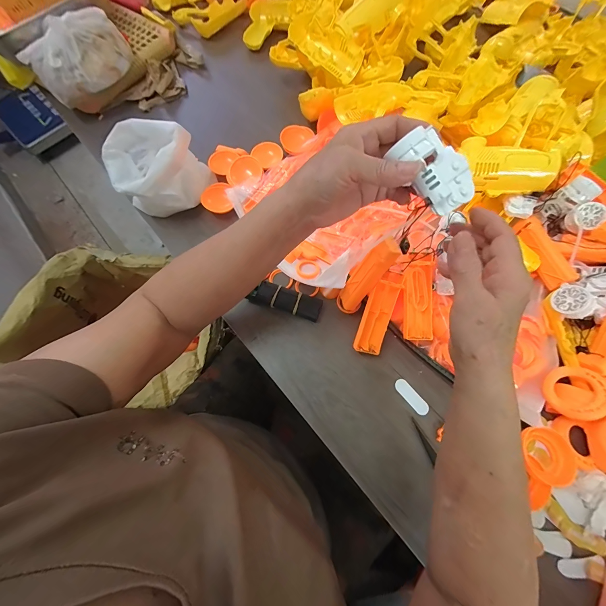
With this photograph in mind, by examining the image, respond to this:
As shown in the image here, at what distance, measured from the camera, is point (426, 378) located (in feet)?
1.228

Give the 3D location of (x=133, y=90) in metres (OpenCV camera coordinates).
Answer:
(-0.331, -0.416, 0.547)

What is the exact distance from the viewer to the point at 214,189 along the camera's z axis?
0.450 meters

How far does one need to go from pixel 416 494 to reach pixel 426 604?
10.2cm

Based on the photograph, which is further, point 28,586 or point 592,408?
point 592,408

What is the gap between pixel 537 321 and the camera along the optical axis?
0.360m

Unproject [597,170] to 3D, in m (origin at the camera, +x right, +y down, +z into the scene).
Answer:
(0.404, -0.181, 0.384)

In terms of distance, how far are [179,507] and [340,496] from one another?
33.8 cm

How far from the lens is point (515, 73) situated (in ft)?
1.633

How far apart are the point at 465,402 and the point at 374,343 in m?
0.152

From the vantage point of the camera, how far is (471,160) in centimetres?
37.2

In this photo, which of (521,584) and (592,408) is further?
(592,408)

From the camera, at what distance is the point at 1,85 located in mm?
1446

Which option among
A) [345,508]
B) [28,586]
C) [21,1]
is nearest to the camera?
[28,586]

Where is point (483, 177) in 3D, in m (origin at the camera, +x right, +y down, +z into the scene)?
(0.244, -0.170, 0.378)

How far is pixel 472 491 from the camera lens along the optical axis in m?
0.215

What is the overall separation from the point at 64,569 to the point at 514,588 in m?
0.285

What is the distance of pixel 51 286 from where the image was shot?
0.586m

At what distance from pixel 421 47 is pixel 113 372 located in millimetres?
758

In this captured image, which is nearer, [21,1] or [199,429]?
[199,429]

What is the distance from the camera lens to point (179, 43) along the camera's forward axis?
585 millimetres

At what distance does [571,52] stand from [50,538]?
910 mm

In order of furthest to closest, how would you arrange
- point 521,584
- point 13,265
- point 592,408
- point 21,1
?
1. point 13,265
2. point 21,1
3. point 592,408
4. point 521,584
